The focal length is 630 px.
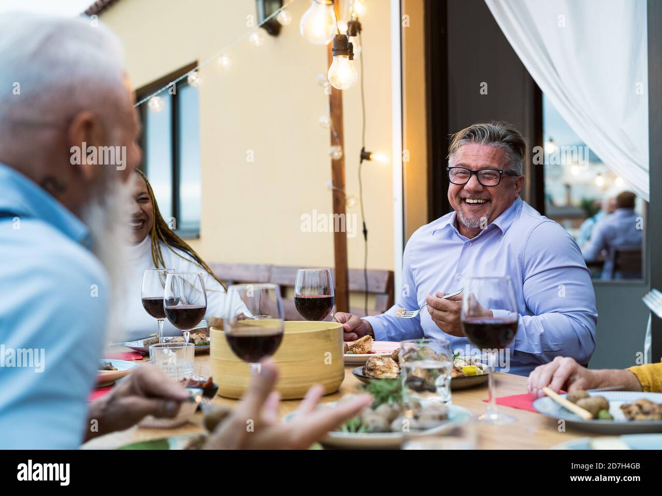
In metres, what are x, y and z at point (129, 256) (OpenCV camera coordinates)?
(-0.31, 0.01, 0.97)

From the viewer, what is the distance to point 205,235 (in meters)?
6.32

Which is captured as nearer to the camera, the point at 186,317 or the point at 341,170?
the point at 186,317

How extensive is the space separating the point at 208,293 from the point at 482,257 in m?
1.10

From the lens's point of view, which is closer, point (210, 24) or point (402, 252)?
point (402, 252)

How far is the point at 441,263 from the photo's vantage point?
248 cm

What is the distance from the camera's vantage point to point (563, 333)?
1.91 metres

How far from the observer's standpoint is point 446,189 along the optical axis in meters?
3.82

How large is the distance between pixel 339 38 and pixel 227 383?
77.7 inches

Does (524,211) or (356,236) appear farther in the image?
(356,236)

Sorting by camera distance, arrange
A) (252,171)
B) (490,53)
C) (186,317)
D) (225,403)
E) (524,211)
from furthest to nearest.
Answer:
(252,171), (490,53), (524,211), (186,317), (225,403)

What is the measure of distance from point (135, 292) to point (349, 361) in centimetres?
124

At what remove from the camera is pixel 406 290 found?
263 cm

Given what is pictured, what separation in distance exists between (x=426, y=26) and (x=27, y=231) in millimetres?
3450

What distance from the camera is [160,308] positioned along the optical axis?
5.96ft

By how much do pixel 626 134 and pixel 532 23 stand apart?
31.0 inches

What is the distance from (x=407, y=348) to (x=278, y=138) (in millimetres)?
4135

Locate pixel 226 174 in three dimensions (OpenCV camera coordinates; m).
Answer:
(-0.98, -0.69, 5.89)

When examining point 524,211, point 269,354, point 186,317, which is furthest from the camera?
point 524,211

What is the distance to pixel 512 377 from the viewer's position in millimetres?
1550

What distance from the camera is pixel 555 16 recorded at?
295cm

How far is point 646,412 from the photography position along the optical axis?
105cm

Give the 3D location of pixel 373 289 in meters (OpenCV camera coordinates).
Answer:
(0.28, 0.27, 4.17)
